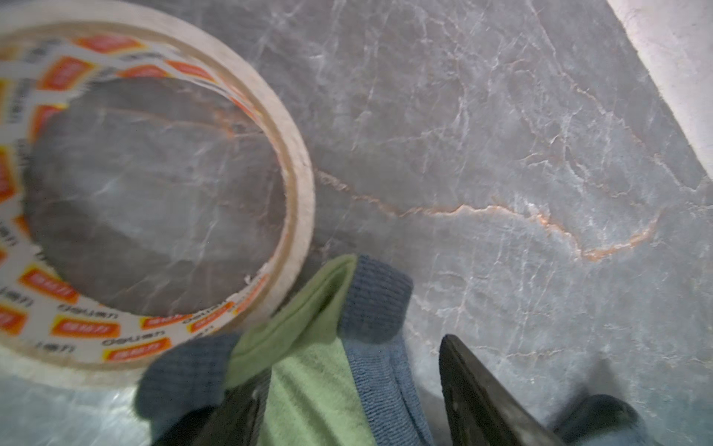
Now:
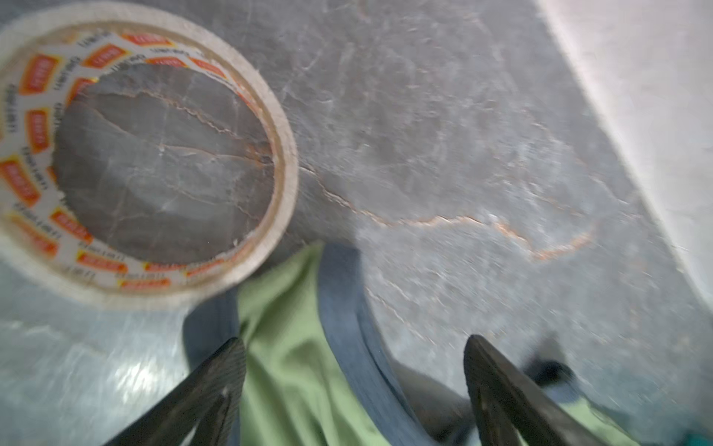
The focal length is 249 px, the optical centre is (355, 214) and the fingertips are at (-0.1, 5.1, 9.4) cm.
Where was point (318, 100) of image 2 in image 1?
[305, 54]
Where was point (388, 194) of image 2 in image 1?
[397, 176]
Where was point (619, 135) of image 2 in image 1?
[683, 109]
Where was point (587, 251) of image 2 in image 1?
[649, 250]
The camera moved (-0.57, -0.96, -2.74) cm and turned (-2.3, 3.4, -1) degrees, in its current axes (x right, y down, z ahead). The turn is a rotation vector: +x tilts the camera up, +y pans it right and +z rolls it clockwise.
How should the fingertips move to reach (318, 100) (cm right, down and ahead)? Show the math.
In image 1: (305, 54)
Lens distortion: small
Without the rotation = (305, 54) rotated by (2.3, -3.4, 1) degrees = (291, 36)
Shift in y = 36 − 100 = -64 px
Pixels from centre = 36 − 214 = -178 px
Depth = (focal length × move down − pixels from centre × move ahead) / shift = (249 × (-0.96) − (-178) × (-2.74)) / (-64) = (-239.04 − 487.72) / (-64) = -726.76 / (-64) = 11.4 cm
Right of the camera ≈ -1.7 cm
Down from the camera ≈ -4.9 cm
From the fingertips = (right, down, depth) − fingertips = (-1.7, -4.9, 11.4) − (-0.1, 5.1, 9.4) = (-1.6, -10.0, 2.0) cm
If I closed now, would that point be between the fingertips? no
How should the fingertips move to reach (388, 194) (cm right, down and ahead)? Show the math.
In image 1: (397, 176)
Lens distortion: small
Without the rotation = (397, 176) rotated by (2.3, -3.4, 1) degrees = (383, 167)
Shift in y = 167 − 194 = -27 px
Pixels from centre = 167 − 214 = -47 px
Depth = (focal length × move down − pixels from centre × move ahead) / shift = (249 × (-0.96) − (-47) × (-2.74)) / (-27) = (-239.04 − 128.78) / (-27) = -367.82 / (-27) = 13.6 cm
Right of the camera = (x − centre x) × depth / focal length = (388 − 355) × 13.6 / 249 = 1.8 cm
Down from the camera = (y − centre y) × depth / focal length = (194 − 214) × 13.6 / 249 = -1.1 cm
From the fingertips = (right, down, depth) − fingertips = (1.8, -1.1, 13.6) − (-0.1, 5.1, 9.4) = (1.9, -6.2, 4.2) cm
If I closed now, would that point be between the fingertips? no
